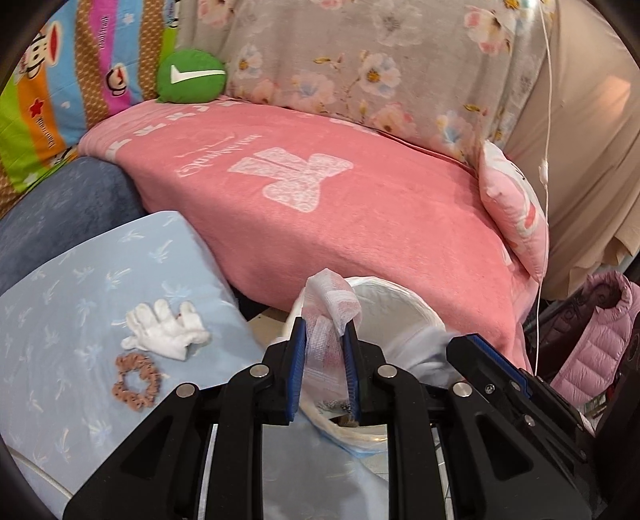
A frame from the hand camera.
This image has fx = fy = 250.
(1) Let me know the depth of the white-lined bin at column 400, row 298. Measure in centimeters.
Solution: 38.5cm
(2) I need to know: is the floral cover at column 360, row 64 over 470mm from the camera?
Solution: yes
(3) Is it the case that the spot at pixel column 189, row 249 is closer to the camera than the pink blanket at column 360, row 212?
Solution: yes
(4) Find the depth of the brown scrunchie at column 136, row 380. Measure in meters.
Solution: 0.205m
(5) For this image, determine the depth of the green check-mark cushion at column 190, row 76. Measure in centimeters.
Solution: 74.5cm
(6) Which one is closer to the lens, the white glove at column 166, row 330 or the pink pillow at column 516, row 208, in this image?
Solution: the white glove
